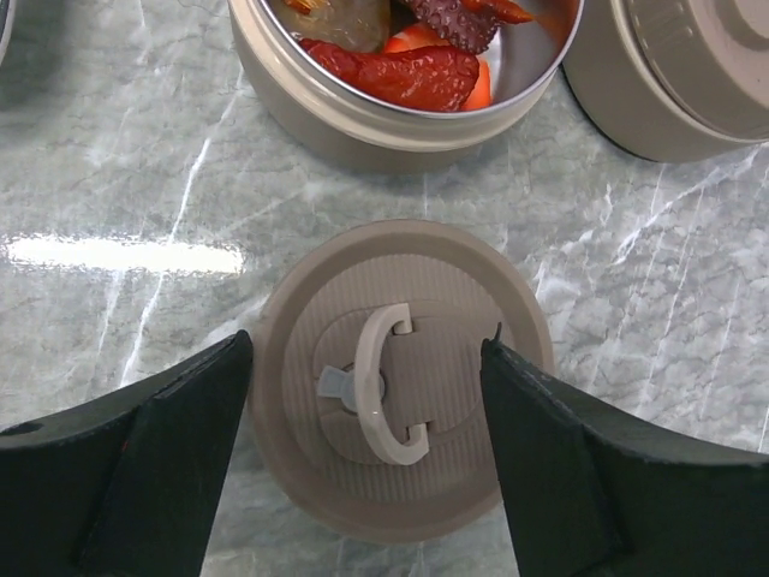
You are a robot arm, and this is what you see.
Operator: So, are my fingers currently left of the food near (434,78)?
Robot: Yes.
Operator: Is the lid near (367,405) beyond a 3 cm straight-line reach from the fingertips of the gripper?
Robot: No.
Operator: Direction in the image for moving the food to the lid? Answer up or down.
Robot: Down.
